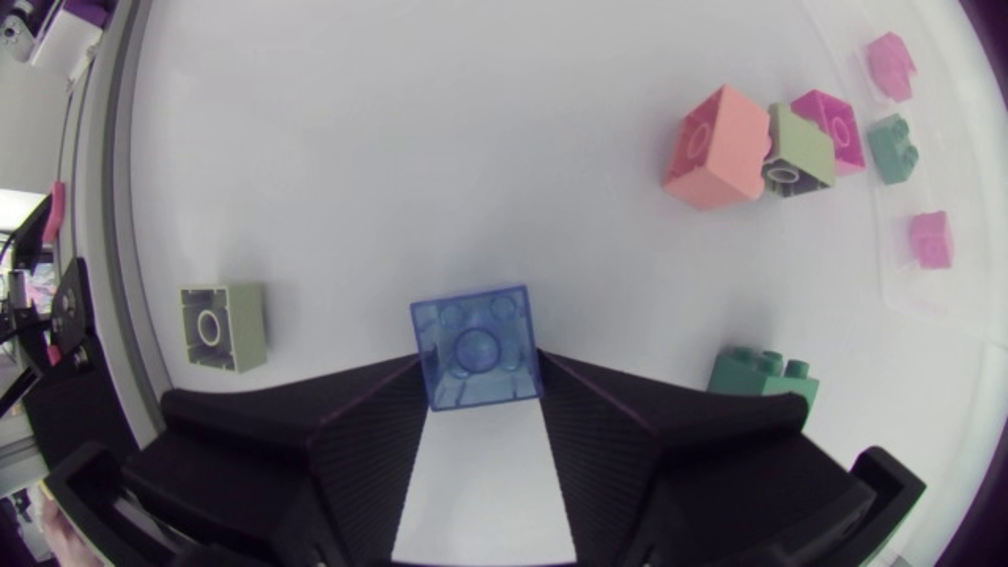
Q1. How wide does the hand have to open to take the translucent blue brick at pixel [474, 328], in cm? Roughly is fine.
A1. around 4 cm

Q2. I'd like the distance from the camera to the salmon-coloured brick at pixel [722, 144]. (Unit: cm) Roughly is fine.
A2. around 8 cm

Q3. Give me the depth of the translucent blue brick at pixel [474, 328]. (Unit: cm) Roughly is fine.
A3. around 12 cm

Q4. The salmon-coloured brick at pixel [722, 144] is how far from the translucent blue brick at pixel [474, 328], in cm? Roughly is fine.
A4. around 10 cm

